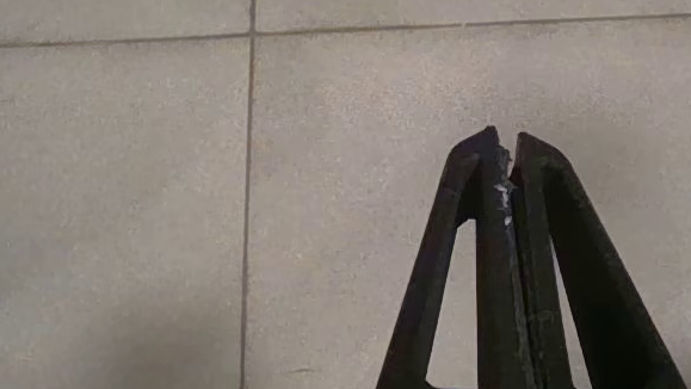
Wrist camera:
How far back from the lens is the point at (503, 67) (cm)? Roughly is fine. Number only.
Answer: 70
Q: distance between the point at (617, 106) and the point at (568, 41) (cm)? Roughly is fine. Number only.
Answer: 8
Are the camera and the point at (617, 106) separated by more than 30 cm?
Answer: Yep.
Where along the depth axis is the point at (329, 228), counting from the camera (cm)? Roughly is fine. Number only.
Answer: 69
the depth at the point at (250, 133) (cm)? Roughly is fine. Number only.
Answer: 72
